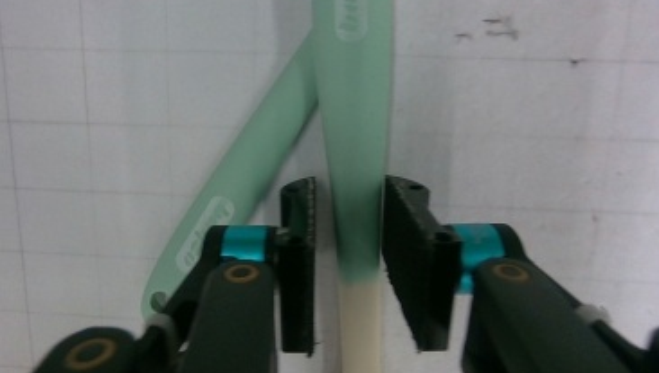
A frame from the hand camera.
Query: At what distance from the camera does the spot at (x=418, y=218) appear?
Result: 7.5 cm
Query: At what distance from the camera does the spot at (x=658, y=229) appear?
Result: 11.0 cm
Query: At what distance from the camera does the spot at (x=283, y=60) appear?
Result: 10.4 cm
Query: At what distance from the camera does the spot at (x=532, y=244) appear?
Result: 11.1 cm
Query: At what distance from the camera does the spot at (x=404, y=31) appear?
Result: 10.3 cm
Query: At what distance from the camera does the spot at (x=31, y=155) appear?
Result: 10.9 cm
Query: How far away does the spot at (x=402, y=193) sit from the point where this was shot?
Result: 8.3 cm
